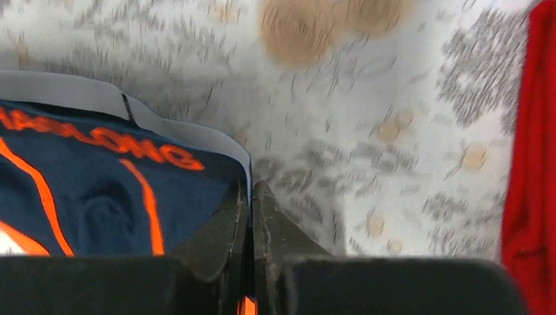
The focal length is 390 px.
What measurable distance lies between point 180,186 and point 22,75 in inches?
4.95

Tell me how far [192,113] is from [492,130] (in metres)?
0.172

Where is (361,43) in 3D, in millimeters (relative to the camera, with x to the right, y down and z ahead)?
(44, -61, 207)

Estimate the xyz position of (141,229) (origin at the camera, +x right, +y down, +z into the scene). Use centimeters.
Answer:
(-9.5, 5.0, 26.4)

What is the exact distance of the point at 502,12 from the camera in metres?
0.188

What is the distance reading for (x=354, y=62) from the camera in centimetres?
21.2

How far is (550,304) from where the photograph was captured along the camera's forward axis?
199mm

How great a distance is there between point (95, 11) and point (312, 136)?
6.23 inches

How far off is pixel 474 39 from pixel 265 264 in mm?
176

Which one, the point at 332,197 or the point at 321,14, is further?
the point at 332,197

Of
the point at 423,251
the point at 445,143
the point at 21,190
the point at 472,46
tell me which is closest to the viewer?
the point at 472,46

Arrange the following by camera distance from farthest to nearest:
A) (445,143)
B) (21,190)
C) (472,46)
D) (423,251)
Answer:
(21,190), (423,251), (445,143), (472,46)

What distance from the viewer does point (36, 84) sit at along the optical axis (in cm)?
23.8

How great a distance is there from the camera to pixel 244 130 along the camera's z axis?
242 mm

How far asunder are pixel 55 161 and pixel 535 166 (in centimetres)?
28.6

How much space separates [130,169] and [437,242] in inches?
7.75

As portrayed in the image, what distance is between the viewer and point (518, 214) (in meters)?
0.214

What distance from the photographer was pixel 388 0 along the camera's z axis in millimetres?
197

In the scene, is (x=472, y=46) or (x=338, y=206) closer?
(x=472, y=46)

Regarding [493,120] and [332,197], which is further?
[332,197]

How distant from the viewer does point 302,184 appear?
24.6 cm

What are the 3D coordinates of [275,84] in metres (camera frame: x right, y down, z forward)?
(-0.002, -0.043, 0.226)

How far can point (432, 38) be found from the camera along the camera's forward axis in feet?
0.652
